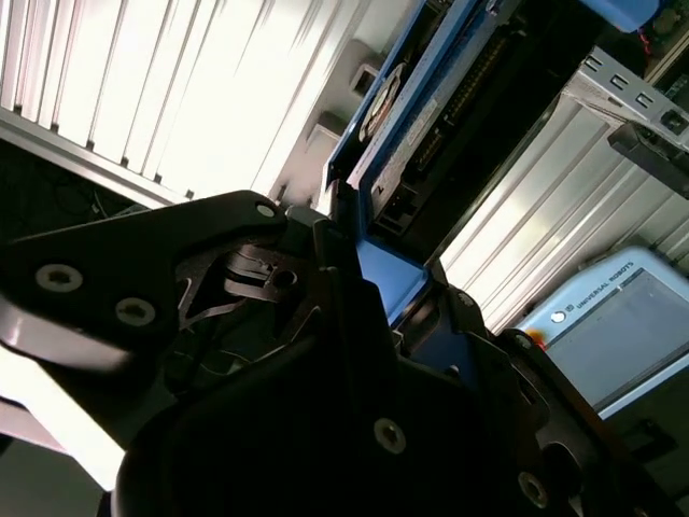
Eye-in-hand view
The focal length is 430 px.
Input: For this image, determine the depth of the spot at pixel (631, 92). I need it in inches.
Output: 11 in.
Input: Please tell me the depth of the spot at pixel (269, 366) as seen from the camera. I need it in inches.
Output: 3 in.
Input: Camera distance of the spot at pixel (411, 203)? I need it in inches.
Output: 5 in.
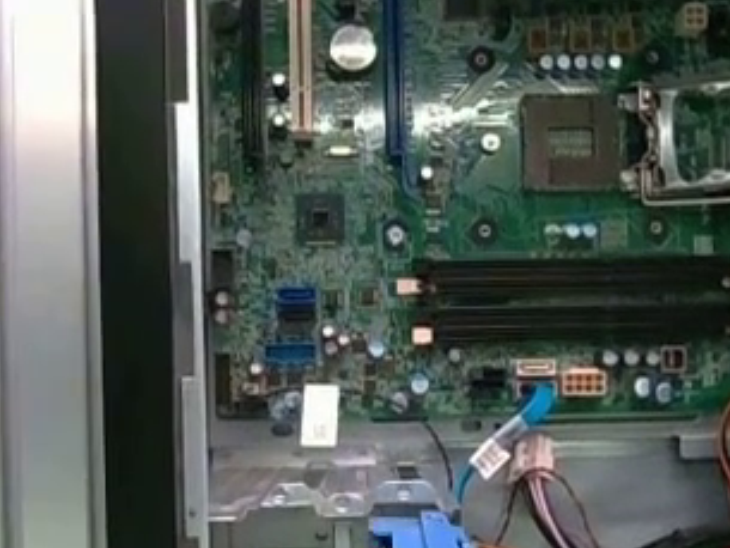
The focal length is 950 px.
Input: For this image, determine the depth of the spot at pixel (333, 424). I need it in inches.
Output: 14 in.
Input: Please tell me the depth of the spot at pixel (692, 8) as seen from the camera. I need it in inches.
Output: 16 in.
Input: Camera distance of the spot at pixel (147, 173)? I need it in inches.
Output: 10 in.
